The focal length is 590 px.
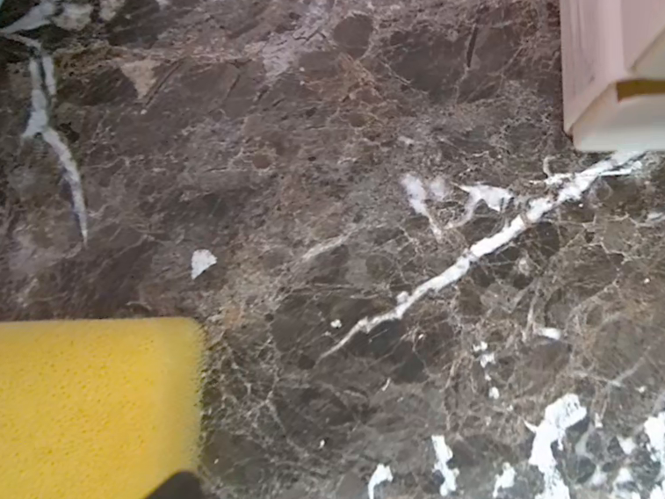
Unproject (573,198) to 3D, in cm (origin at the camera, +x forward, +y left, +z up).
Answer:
(22.5, -9.7, 1.8)

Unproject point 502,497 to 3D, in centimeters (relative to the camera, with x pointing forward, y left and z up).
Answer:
(22.6, -6.5, -8.7)

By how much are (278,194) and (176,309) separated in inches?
2.12

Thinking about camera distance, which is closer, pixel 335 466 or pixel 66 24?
pixel 335 466

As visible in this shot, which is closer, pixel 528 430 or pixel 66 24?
pixel 528 430

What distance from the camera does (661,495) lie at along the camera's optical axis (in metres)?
0.215

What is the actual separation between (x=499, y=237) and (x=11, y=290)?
182 mm

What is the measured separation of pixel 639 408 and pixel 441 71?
15.0 centimetres

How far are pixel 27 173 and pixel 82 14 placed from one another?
0.204 feet

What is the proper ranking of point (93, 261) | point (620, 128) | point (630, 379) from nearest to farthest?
point (620, 128) < point (630, 379) < point (93, 261)

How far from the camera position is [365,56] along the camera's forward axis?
24.3cm

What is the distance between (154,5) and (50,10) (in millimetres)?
39

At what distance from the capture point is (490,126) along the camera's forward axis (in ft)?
0.763

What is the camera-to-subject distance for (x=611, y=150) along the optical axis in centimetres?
22.1

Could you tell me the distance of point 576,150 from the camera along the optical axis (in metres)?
0.225

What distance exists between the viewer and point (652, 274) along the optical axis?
0.717 ft

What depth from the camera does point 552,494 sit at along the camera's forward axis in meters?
0.222

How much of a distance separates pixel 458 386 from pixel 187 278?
0.110 metres

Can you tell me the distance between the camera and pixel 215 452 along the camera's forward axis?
0.245 metres

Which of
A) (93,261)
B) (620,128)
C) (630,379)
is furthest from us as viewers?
(93,261)

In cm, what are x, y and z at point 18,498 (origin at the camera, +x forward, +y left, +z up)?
(22.7, 9.2, -7.0)

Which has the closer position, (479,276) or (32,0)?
(479,276)

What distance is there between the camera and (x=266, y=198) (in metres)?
0.247
